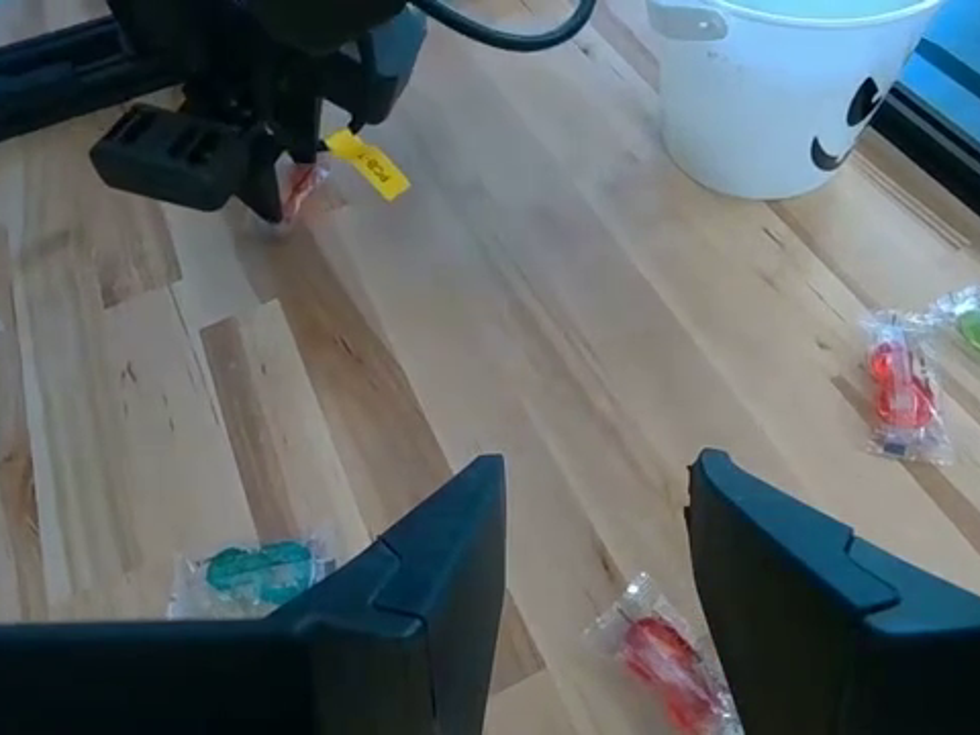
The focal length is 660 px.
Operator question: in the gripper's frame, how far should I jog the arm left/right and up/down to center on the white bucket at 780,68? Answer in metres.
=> Move the gripper 0.096 metres right and 0.078 metres up.
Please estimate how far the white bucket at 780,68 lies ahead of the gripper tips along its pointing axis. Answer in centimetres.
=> Approximately 22.8 centimetres.
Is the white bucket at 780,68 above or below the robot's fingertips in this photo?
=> In the photo, the white bucket at 780,68 is above the robot's fingertips.
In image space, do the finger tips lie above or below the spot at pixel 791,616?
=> The finger tips appear above the spot at pixel 791,616 in the 2D image.
